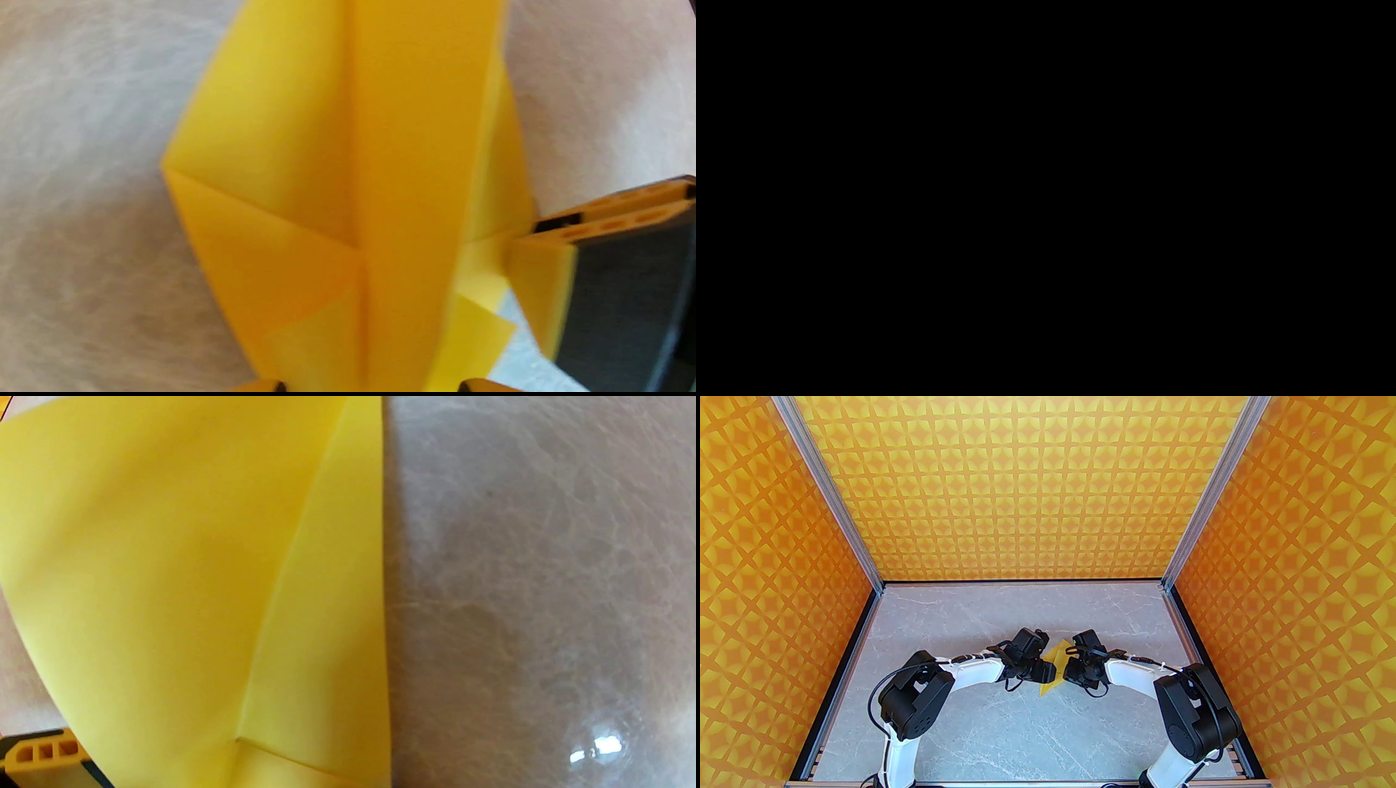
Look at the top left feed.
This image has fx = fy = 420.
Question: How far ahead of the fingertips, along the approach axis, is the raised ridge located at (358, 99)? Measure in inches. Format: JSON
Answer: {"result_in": 2.1}

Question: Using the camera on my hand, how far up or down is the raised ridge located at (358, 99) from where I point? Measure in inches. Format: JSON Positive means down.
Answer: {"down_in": -2.0}

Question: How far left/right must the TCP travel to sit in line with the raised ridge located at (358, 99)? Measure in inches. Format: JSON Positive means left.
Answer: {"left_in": -0.3}

